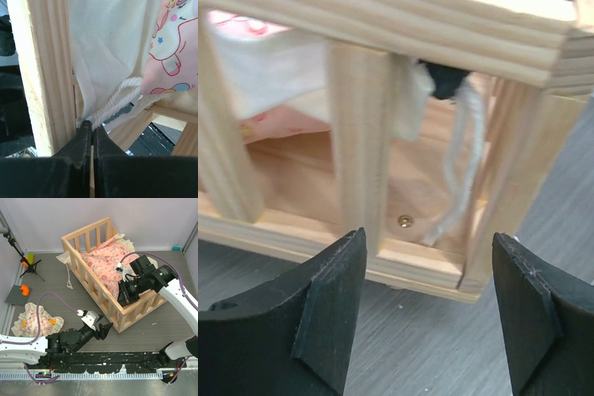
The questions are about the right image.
Operator: Along the gripper's pointing direction, would the slats located at x=358, y=140 lie beyond a 7 centimeters advance? (Y/N)
Robot: N
Operator: distance left right from fingers to the slats located at x=358, y=140? Give it in cm.
Robot: left by 3.3 centimeters
